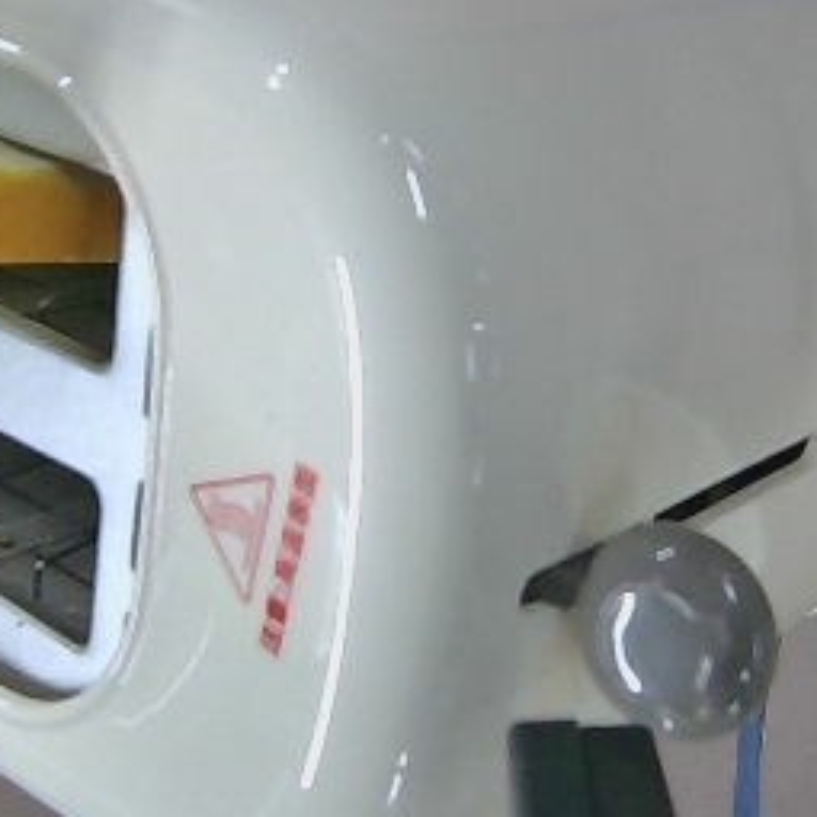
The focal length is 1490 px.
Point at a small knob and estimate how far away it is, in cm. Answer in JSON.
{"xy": [674, 616], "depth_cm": 16.1}
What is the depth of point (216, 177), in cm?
16.9
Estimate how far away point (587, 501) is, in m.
0.17
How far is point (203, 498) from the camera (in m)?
0.18
